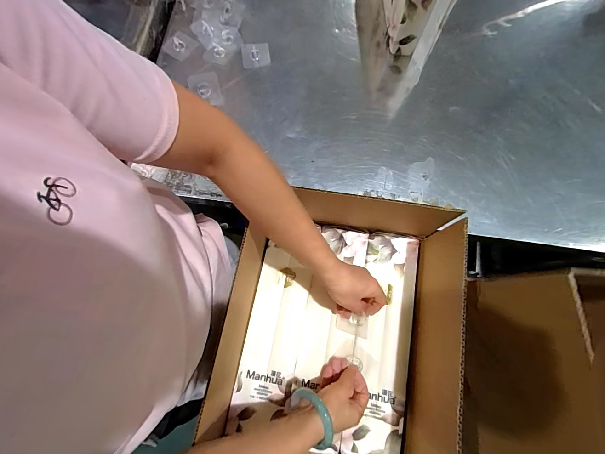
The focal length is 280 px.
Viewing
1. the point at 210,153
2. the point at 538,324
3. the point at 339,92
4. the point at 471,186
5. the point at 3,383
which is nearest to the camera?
the point at 3,383

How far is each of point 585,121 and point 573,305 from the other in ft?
1.435

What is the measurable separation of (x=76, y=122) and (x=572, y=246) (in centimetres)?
66.6

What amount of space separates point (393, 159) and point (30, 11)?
478mm

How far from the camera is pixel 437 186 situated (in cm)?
49.5

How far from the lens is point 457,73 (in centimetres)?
56.0

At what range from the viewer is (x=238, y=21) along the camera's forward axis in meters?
0.583

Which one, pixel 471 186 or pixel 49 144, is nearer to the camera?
pixel 49 144

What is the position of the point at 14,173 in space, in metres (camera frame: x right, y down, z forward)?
(-0.142, -0.027, 0.138)

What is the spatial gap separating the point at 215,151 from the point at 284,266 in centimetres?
26.1

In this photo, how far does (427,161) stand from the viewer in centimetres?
50.7

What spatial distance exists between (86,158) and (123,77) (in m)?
0.067

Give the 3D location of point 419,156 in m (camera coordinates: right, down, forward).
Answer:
(0.215, -0.129, 0.511)

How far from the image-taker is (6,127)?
0.448ft

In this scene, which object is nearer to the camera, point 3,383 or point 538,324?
point 3,383

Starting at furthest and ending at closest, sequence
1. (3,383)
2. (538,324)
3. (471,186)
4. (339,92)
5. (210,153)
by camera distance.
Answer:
1. (339,92)
2. (471,186)
3. (538,324)
4. (210,153)
5. (3,383)

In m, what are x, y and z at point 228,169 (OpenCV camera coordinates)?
(-0.074, -0.058, 0.278)

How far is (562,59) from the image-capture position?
564mm

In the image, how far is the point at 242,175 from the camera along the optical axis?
281 millimetres

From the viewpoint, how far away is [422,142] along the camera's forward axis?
52.0cm

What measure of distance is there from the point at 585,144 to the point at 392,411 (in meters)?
0.594

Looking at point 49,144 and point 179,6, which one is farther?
point 179,6

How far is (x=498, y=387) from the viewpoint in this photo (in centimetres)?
42.7
